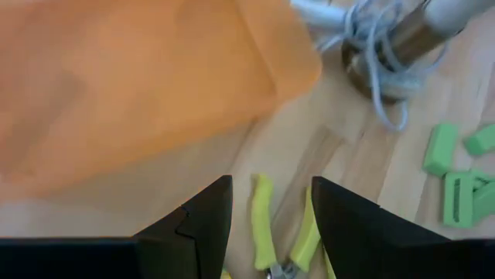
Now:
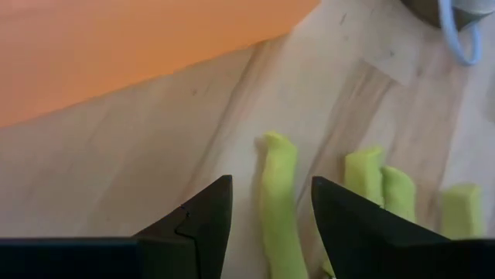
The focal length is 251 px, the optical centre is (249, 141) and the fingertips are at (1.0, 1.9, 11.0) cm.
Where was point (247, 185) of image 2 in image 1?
[243, 209]
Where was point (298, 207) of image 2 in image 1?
[273, 223]
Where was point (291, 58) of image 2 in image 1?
[275, 127]
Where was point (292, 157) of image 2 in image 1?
[271, 191]
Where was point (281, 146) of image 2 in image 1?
[264, 182]
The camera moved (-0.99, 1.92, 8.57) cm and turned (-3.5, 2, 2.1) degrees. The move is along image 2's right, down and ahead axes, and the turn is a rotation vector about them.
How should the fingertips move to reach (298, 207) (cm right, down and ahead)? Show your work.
Match in image 1: (273, 223)
Lens distortion: small
Without the rotation = (273, 223) rotated by (3.5, -2, -2.1) degrees = (266, 205)
Shift in x = 266 - 298 = -32 px
Pixels from centre = 266 - 249 = 17 px
Depth = (focal length × move right - pixels from centre × move ahead) / shift = (251 × (-0.99) - 17 × 8.57) / (-32) = (-248.49 - 145.69) / (-32) = -394.18 / (-32) = 12.3 cm
Right of the camera = (x - centre x) × depth / focal length = (298 - 249) × 12.3 / 251 = 2.4 cm
Down from the camera = (y - centre y) × depth / focal length = (207 - 141) × 12.3 / 251 = 3.2 cm
Offset = (right, down, depth) - fingertips = (2.4, 3.2, 12.3) - (1.0, 1.9, 11.0) = (1.4, 1.3, 1.3) cm
Would closing now pinch that exact spot? maybe
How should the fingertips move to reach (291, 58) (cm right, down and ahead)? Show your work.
Match in image 1: (275, 127)
Lens distortion: small
Without the rotation = (275, 127) rotated by (3.5, -2, -2.1) degrees = (265, 111)
Shift in y = 111 - 58 = 53 px
Pixels from centre = 111 - 141 = -30 px
Depth = (focal length × move down - pixels from centre × move ahead) / shift = (251 × 1.92 - (-30) × 8.57) / 53 = (481.92 - (-257.1)) / 53 = 739.02 / 53 = 13.9 cm
Right of the camera = (x - centre x) × depth / focal length = (291 - 249) × 13.9 / 251 = 2.3 cm
Down from the camera = (y - centre y) × depth / focal length = (58 - 141) × 13.9 / 251 = -4.6 cm
Offset = (right, down, depth) - fingertips = (2.3, -4.6, 13.9) - (1.0, 1.9, 11.0) = (1.3, -6.5, 2.9) cm
Would closing now pinch that exact spot? no
